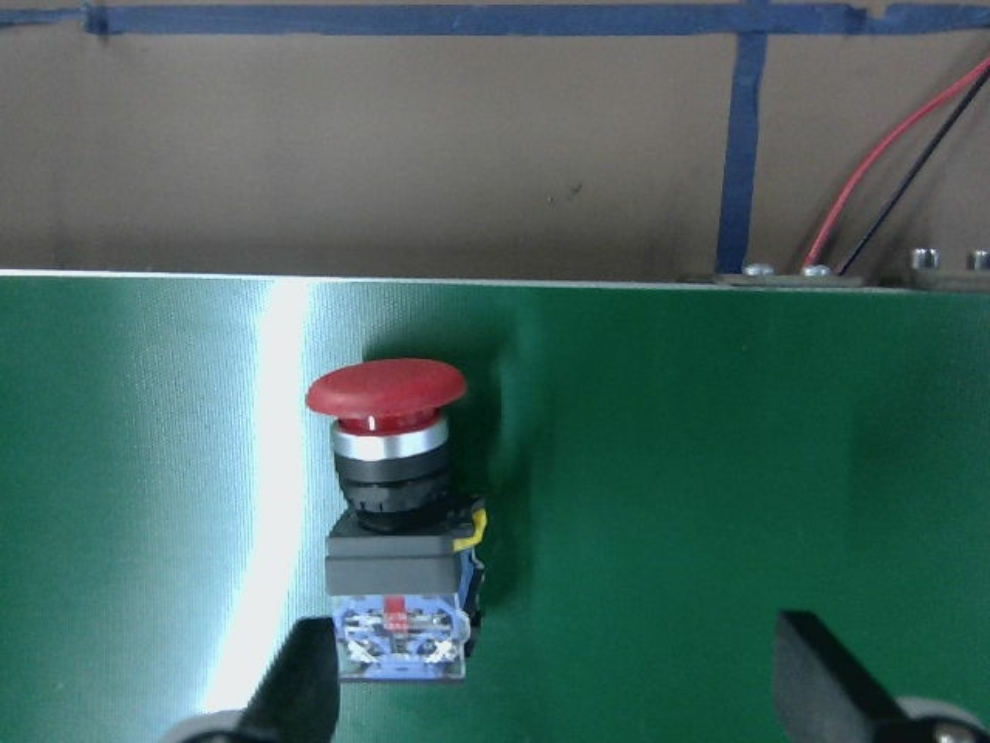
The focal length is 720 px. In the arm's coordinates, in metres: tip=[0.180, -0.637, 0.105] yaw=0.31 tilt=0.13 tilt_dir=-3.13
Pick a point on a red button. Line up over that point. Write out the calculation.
Red button: at (390, 395)
Where the gripper would land: (559, 566)
Offset right in the picture: about -0.038 m
Offset up in the picture: about 0.052 m
Picture right, in the arm's axes = (cos(yaw), sin(yaw)) = (cos(0.31), sin(0.31)) = (0.952, 0.305)
Picture up, in the arm's axes = (-sin(yaw), cos(yaw)) = (-0.305, 0.952)
Move = offset right * picture right + offset up * picture up = -0.038 * (0.952, 0.305) + 0.052 * (-0.305, 0.952) = (-0.052, 0.038) m
Target = tip + move = (0.180, -0.637) + (-0.052, 0.038) = (0.128, -0.599) m
Distance to move = sqrt((-0.052)^2 + 0.038^2) = 0.064 m
Lined up already (within 0.02 m)? 0.064 >= 0.02, so no
